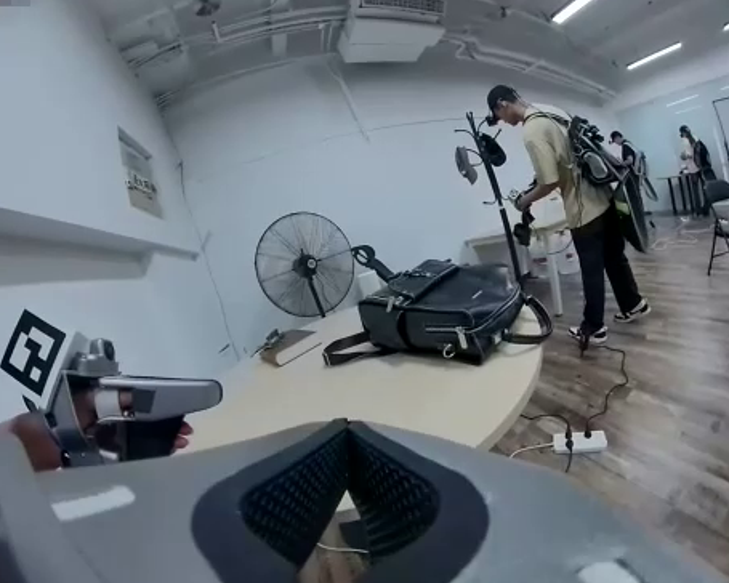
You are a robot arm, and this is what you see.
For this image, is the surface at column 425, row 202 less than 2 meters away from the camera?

No

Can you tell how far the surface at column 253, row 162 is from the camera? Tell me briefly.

Close to 1.92 meters.

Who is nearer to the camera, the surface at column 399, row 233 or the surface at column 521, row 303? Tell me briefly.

The surface at column 521, row 303, it seems.

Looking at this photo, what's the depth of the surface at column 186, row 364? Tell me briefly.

Looks like 1.20 meters.

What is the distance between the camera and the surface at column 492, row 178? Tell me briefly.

Somewhere near 1.63 meters.

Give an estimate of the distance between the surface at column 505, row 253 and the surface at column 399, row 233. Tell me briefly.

Close to 1.36 meters.

